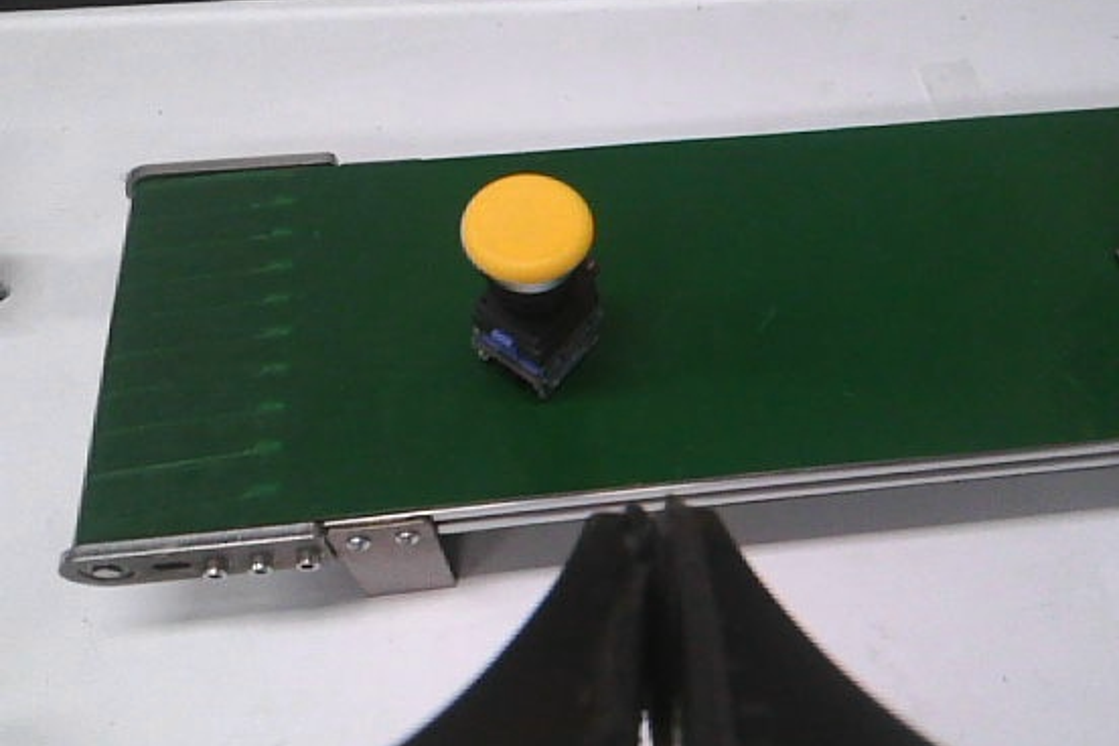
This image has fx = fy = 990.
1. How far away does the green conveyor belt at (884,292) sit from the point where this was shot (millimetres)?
The depth is 367 millimetres.
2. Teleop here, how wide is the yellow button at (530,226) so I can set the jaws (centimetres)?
It's about 3.8 centimetres across.
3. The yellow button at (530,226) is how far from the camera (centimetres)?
Somewhere near 28.9 centimetres.
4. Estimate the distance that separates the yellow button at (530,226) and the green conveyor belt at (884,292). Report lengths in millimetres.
roughly 145 millimetres
